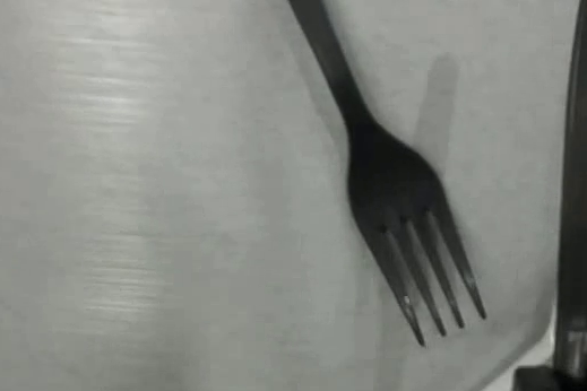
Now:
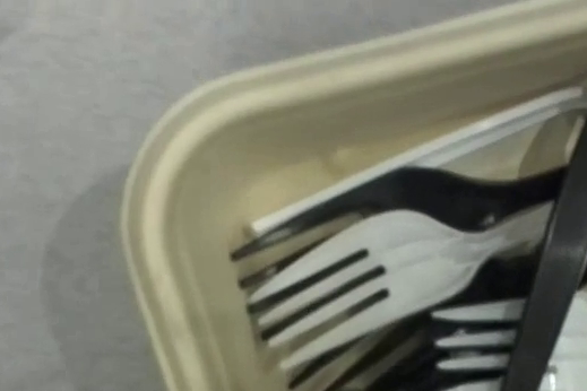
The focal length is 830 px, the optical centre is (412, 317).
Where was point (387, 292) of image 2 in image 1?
out of view
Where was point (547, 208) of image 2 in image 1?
out of view
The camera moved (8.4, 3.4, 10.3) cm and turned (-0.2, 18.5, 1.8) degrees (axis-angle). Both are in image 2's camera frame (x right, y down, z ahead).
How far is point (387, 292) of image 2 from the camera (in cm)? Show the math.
Same point in image 1: out of view, so can't triangulate
Estimated depth ≈ 18.3 cm
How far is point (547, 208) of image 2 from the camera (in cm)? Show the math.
Same point in image 1: out of view, so can't triangulate
Estimated depth ≈ 20.3 cm
